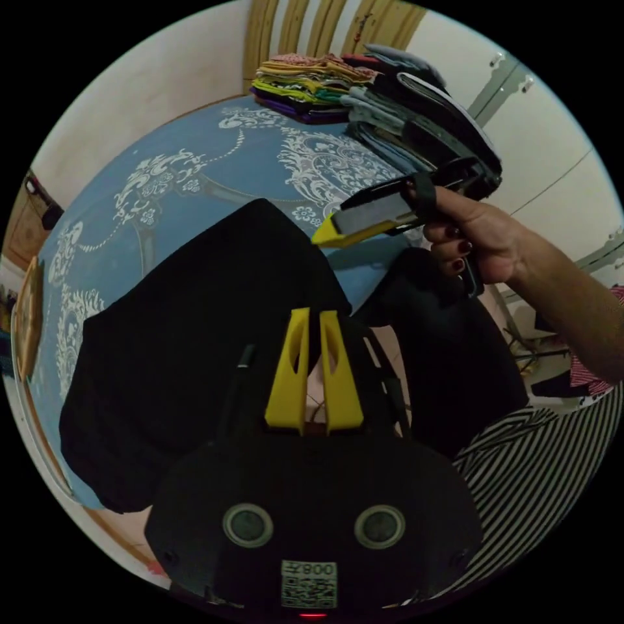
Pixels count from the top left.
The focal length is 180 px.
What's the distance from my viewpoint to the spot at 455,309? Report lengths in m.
About 0.277 m.

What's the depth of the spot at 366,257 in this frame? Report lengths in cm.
Around 36.7 cm.

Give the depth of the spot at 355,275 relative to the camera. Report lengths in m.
Around 0.355 m.

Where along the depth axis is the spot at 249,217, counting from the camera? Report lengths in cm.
Its depth is about 30.7 cm.

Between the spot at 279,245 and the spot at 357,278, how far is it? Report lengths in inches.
~6.4 in

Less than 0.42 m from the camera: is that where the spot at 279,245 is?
Yes

